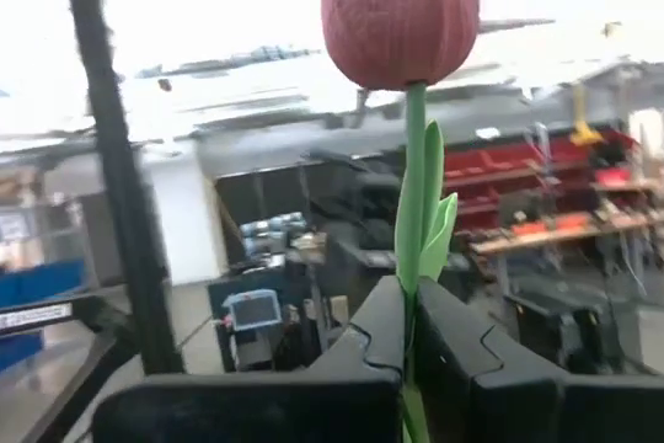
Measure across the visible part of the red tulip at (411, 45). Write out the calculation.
True size ≈ 3.6 cm
Edge pixels: (326, 45), (472, 45)
Apparent size = 472 - 326 = 146 px
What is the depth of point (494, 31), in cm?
426.1
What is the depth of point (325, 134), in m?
4.793
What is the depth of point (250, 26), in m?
3.450
